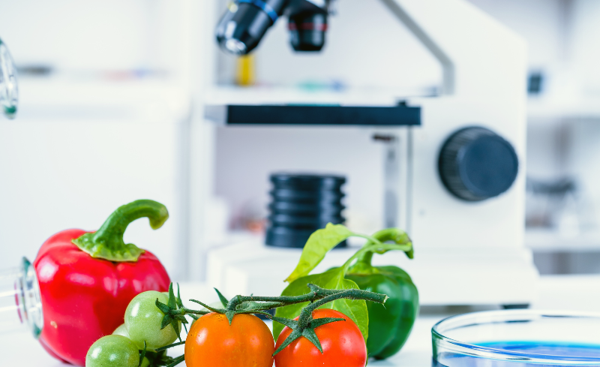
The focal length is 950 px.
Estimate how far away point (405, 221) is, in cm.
73.4
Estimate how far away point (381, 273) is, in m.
0.536
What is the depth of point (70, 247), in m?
0.519
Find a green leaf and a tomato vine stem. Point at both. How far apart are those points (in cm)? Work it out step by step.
Green leaf: pixel (337, 305), depth ≈ 47.5 cm
Tomato vine stem: pixel (271, 304), depth ≈ 44.8 cm
Difference across the image ≈ 3.2 cm
Depth difference = 47.5 − 44.8 = 2.7 cm
Straight-line distance = √(difference across the image² + depth difference²) = √(3.2² + 2.7²) = 4.2 cm
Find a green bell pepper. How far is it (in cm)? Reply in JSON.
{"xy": [394, 309], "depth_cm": 52.7}
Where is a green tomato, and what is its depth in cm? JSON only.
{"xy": [148, 321], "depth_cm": 46.6}
